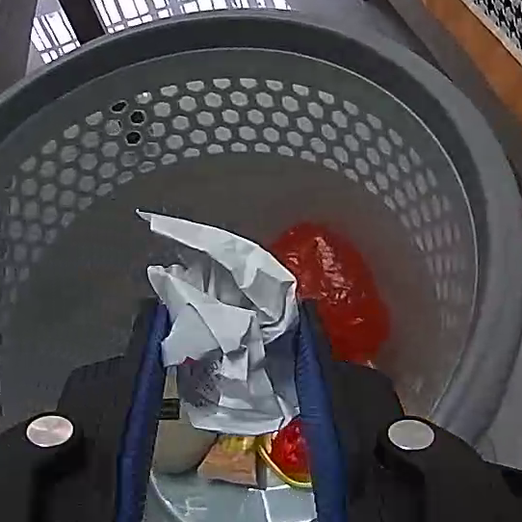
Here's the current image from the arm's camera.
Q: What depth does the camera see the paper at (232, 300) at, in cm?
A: Approximately 12.1 centimetres.
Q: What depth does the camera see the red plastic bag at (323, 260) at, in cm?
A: Approximately 32.7 centimetres.
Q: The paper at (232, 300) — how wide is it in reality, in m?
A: Best guess: 0.025 metres.
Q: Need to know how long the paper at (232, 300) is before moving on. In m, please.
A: Around 0.044 metres long.
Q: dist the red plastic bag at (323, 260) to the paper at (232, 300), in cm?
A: approx 21.4 centimetres
